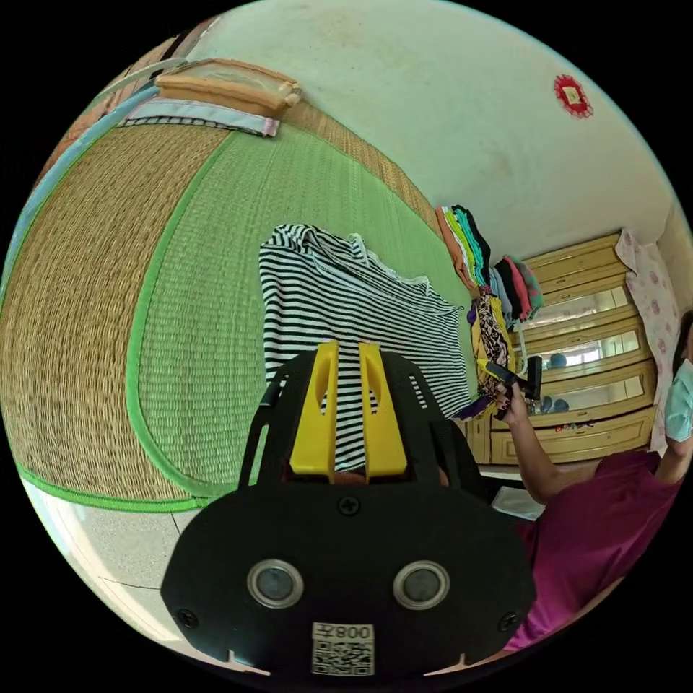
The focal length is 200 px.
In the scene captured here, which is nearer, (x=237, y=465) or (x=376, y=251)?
(x=237, y=465)

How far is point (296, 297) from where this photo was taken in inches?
9.94

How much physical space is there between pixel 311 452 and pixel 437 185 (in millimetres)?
1283

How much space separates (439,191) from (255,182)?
108.1cm

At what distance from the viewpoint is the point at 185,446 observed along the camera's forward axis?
5.55 inches

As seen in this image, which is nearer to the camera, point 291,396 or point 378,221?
point 291,396

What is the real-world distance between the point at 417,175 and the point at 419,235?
1.561 ft

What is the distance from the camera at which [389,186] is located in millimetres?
586

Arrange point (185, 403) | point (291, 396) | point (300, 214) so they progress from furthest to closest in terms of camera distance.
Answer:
1. point (300, 214)
2. point (185, 403)
3. point (291, 396)

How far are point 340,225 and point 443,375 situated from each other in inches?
18.06

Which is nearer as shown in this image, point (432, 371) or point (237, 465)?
point (237, 465)

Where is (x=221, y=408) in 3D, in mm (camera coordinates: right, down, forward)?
(-126, 56, 174)

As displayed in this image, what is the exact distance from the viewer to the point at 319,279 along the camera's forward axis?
28.6cm

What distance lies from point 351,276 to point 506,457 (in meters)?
2.218

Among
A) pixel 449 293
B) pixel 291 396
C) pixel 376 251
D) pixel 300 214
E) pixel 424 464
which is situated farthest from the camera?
pixel 449 293

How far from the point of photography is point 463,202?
894mm

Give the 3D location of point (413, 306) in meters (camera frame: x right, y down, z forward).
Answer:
(0.163, -0.114, 0.474)

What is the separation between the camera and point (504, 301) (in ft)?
3.872

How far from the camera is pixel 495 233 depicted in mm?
1137

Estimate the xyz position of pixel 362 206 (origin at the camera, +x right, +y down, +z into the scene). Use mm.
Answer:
(36, -365, 430)

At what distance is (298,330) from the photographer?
0.805 feet

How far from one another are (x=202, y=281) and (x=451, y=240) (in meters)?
1.098

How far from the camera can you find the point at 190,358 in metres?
0.163
